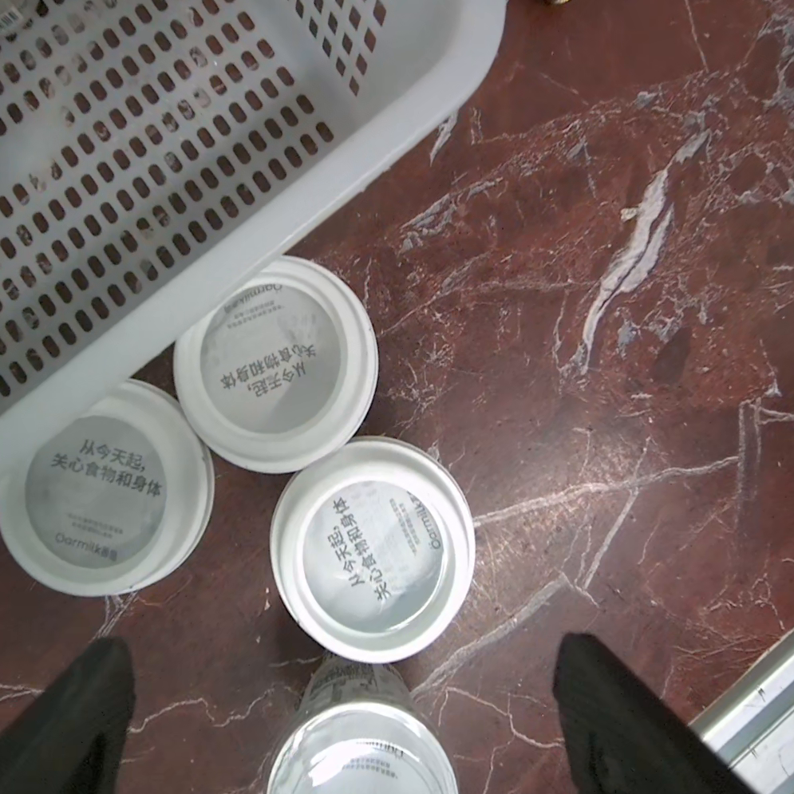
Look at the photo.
- To end up at the yogurt jar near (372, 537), should the white perforated plastic basket near (234, 65) be nudged left or right?
- Right.
- Is the yogurt jar narrow enough for a 3.2 centimetres grip?
- No.
- Tell me if the white perforated plastic basket near (234, 65) is up or down from the yogurt jar in this photo.
- Up.
